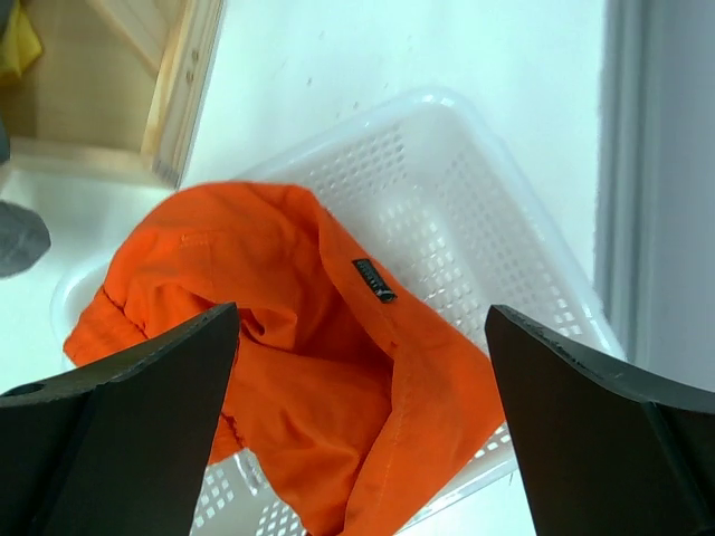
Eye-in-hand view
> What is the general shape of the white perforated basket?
Rectangular with rounded corners
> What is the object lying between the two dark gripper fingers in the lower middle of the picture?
An orange piece of cloth
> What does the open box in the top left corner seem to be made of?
It seems to be made of light-coloured wood.
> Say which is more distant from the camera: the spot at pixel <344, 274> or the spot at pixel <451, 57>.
The spot at pixel <451, 57>
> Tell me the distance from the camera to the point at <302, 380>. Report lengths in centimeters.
Approx. 26.9 centimetres
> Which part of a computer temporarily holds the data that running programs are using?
RAM
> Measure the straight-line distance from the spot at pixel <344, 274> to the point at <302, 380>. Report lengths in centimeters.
Approx. 7.5 centimetres
